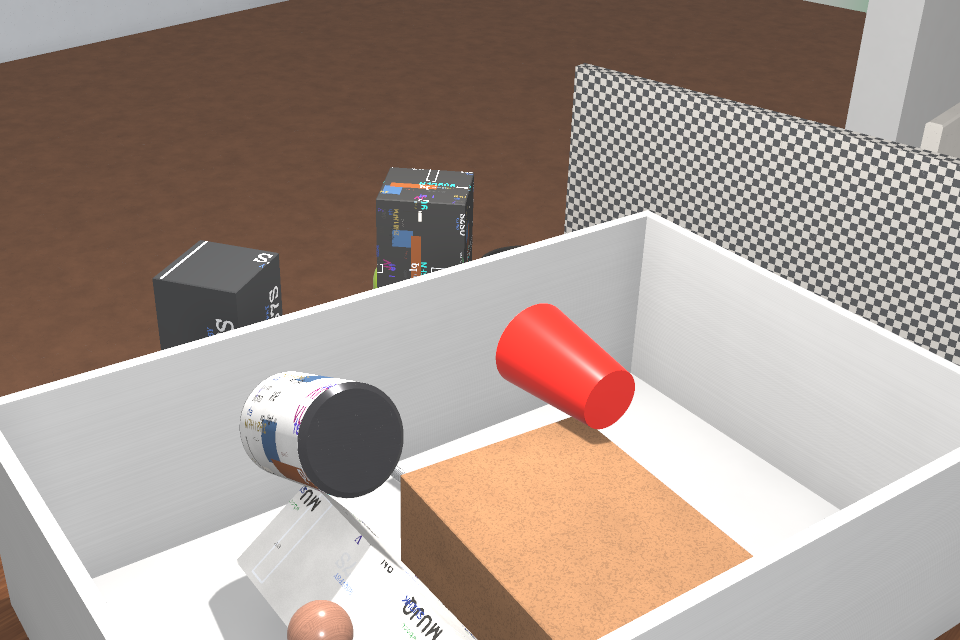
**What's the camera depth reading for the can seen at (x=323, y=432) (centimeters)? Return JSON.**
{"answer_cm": 72.5}

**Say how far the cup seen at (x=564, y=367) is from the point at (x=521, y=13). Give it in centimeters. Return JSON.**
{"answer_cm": 439.6}

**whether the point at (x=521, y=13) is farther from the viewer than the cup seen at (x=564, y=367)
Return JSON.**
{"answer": true}

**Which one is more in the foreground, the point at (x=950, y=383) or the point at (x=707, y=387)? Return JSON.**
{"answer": "point at (x=950, y=383)"}

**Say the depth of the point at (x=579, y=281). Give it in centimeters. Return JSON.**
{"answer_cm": 104.4}

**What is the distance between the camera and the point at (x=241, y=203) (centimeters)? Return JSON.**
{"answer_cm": 318.6}

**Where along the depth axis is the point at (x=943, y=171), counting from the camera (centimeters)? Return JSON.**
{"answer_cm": 119.9}

